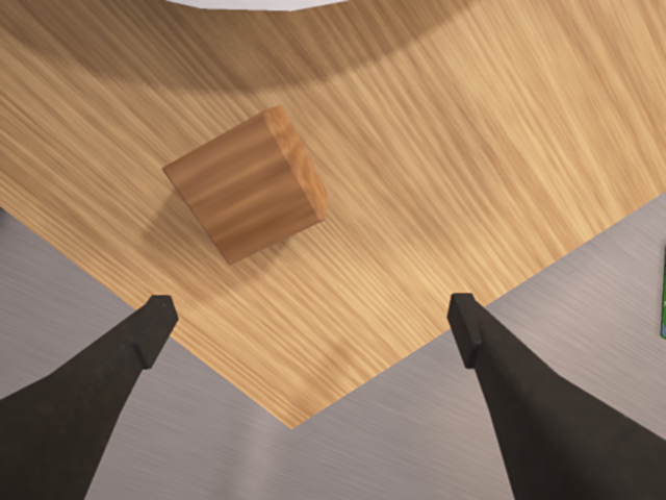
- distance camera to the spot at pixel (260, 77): 11.6 cm
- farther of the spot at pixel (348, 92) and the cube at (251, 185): the spot at pixel (348, 92)
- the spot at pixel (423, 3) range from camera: 10.8 cm
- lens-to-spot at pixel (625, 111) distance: 12.0 cm
